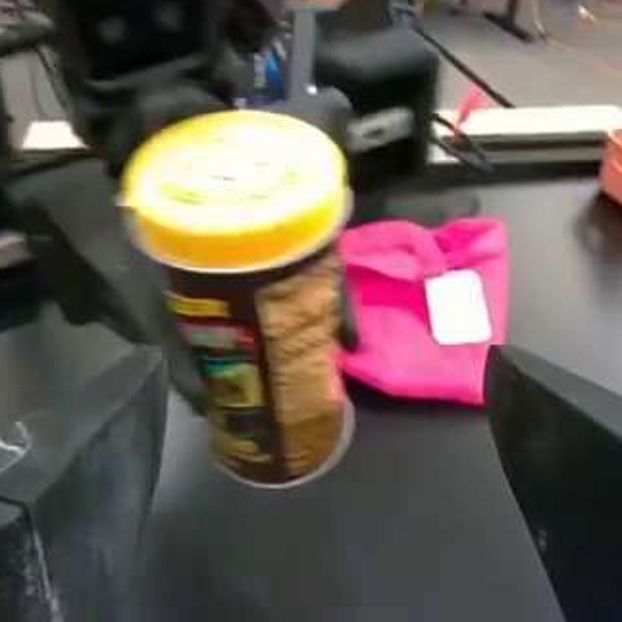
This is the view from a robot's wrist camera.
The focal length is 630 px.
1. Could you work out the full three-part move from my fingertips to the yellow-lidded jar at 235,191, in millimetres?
20 to the left / 25 up / 32 forward
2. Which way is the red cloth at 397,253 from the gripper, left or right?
right
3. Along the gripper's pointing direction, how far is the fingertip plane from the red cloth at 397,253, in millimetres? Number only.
309
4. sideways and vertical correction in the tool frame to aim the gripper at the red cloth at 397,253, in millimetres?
68 to the right / 83 down
